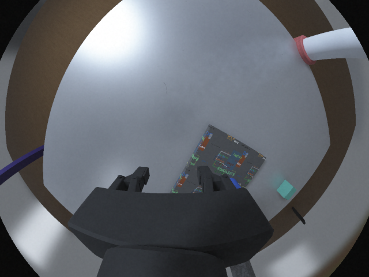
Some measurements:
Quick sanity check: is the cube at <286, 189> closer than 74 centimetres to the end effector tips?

yes

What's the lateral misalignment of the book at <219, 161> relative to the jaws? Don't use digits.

right by eight centimetres

